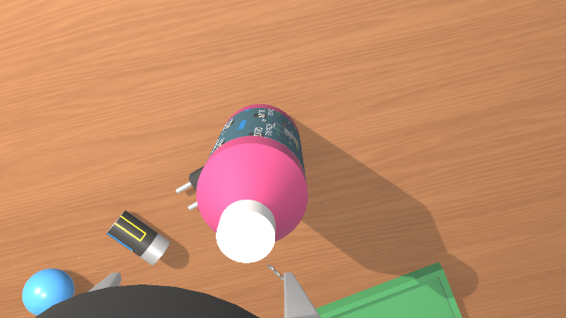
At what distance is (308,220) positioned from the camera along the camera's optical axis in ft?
1.323

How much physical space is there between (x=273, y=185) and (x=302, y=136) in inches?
5.49

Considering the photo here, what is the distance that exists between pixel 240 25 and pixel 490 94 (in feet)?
0.708

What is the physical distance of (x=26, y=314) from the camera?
436mm

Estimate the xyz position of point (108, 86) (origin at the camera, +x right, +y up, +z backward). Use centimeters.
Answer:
(-14.6, 6.1, -36.3)

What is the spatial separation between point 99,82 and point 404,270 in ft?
1.071

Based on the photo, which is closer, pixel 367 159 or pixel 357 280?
pixel 367 159

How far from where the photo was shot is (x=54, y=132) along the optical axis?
37.6 cm

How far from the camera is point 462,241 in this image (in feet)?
1.348

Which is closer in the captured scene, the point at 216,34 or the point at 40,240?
the point at 216,34

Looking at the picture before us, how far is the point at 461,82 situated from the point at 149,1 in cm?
26.2

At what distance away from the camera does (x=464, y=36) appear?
0.351 m

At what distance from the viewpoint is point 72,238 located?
0.409 m

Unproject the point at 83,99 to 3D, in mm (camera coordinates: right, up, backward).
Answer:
(-168, 50, -366)

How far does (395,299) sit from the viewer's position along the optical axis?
0.428 metres

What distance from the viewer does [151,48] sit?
35.3 centimetres

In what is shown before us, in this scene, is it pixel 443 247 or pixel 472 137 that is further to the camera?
pixel 443 247
